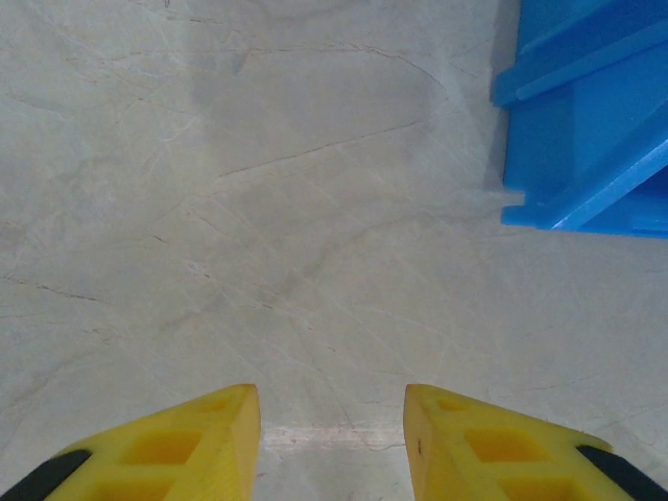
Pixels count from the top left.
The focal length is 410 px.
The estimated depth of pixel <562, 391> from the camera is 23.1 cm.
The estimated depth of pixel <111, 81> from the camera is 17.8 cm.
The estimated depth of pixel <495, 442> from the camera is 7.1 cm.
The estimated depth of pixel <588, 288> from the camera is 22.7 cm.
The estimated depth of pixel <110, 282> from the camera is 18.6 cm.
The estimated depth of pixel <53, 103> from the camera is 17.5 cm.
